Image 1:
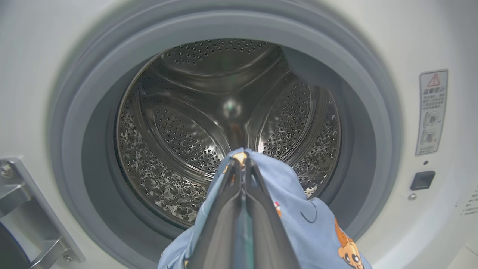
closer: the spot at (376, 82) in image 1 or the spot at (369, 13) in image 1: the spot at (369, 13) in image 1
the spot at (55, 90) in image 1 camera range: 13 cm
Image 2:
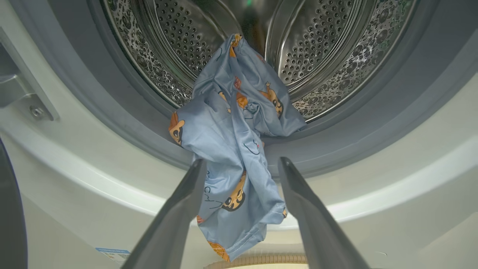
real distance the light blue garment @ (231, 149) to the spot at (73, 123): 15 cm
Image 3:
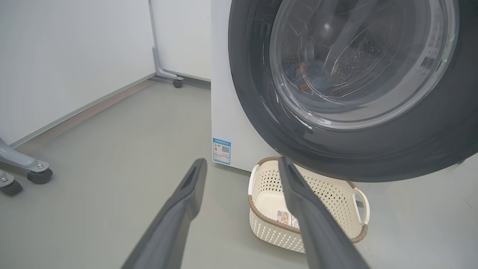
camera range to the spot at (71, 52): 67 cm
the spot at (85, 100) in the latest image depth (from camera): 78 cm
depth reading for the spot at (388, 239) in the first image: 22 cm
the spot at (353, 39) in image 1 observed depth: 11 cm
